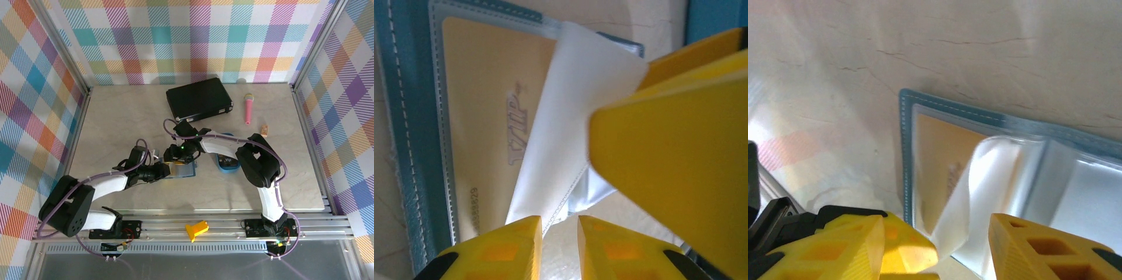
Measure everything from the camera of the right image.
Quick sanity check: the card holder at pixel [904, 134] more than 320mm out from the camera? No.
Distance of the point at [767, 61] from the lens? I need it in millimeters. 241mm.
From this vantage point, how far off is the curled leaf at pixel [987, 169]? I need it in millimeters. 104mm.
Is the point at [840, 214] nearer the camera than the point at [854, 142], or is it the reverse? The point at [840, 214].
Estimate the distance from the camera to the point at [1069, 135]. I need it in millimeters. 85mm.
